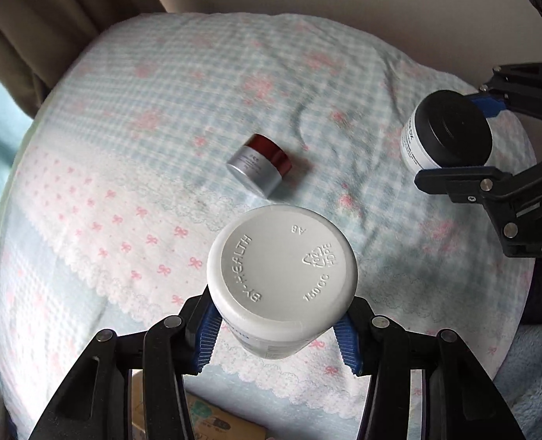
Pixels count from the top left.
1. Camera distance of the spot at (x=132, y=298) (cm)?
About 24.2 cm
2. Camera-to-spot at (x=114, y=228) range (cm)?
About 25.6 cm
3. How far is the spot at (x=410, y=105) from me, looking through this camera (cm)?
About 25.3 cm
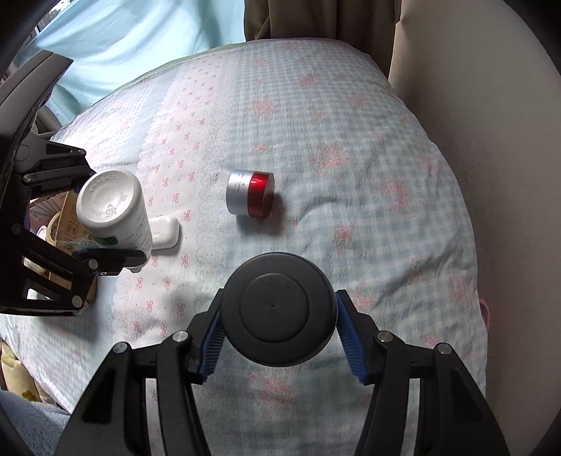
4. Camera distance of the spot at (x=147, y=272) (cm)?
About 24.3 cm
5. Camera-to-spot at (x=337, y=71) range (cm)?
About 34.7 cm
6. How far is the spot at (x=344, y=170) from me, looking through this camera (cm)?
About 25.5 cm
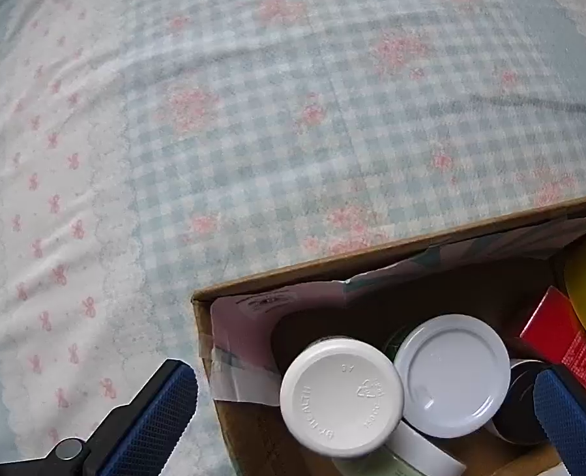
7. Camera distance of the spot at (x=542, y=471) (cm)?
About 18.0 cm
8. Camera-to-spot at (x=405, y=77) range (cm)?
About 28.3 cm
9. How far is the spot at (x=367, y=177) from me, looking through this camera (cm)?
About 26.9 cm
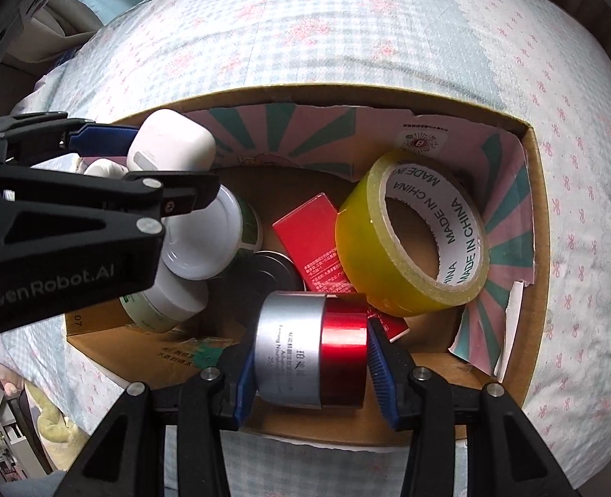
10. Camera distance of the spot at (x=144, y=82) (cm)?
About 25.3 cm
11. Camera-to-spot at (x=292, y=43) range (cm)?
About 21.0 cm
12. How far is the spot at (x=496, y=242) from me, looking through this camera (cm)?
About 12.5 cm
